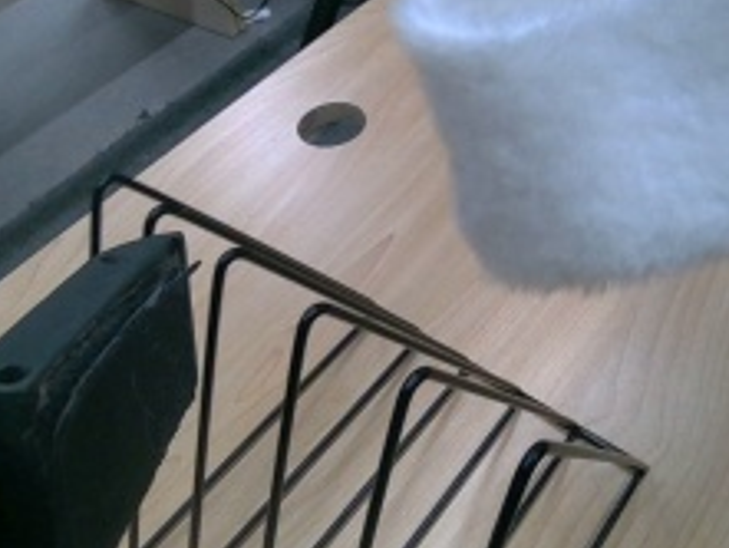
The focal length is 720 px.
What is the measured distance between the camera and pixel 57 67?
5.581 feet

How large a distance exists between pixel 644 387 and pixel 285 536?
18.2 cm

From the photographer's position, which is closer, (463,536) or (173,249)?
(173,249)

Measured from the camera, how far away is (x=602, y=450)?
0.31 meters

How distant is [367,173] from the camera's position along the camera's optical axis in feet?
1.54

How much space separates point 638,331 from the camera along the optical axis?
363 mm

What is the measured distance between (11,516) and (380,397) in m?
0.30

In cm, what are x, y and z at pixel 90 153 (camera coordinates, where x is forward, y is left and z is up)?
(147.4, 55.7, 24.7)

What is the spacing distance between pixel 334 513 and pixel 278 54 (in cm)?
143.2

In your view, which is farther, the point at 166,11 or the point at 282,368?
the point at 166,11

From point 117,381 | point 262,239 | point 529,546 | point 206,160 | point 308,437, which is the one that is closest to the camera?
point 117,381

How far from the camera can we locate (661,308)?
1.215 feet

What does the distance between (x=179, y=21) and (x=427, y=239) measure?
5.085 feet

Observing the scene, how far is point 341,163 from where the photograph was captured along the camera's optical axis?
479mm

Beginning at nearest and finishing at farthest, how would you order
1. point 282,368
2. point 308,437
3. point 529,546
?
point 529,546 < point 308,437 < point 282,368

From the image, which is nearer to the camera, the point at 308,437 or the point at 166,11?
the point at 308,437

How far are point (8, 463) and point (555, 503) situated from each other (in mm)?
288

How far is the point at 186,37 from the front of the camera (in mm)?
1719

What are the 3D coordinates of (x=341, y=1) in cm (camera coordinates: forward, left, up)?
(149.1, 4.9, 57.9)

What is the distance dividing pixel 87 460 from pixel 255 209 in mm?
398

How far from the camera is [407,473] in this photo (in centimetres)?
33.6

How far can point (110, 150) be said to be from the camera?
4.842 ft

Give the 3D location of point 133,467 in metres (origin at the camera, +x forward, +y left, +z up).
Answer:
(0.083, 0.026, -0.021)
